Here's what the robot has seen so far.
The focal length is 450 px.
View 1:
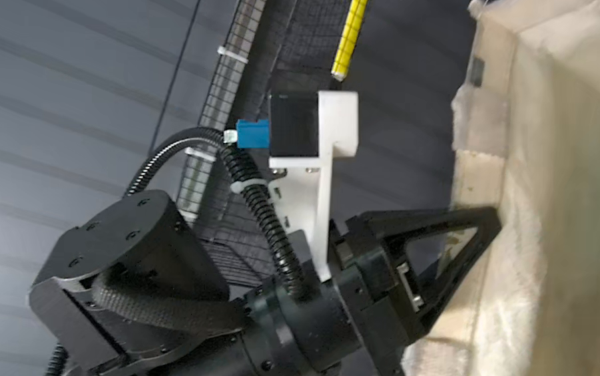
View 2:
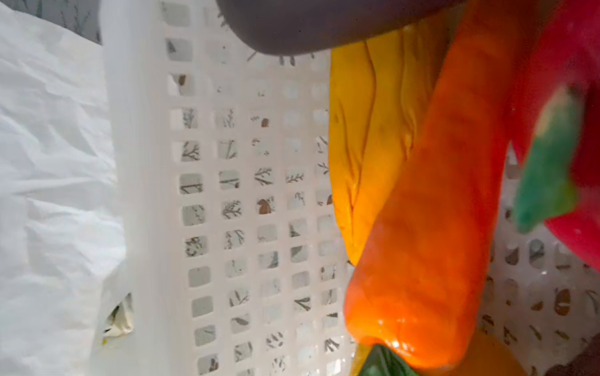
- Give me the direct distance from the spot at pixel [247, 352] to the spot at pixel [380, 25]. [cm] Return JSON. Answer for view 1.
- {"answer_cm": 54}
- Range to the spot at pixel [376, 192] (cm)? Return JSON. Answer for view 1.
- {"answer_cm": 69}
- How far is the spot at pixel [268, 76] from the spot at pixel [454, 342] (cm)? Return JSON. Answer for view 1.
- {"answer_cm": 45}
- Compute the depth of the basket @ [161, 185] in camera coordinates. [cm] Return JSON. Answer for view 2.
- {"answer_cm": 16}
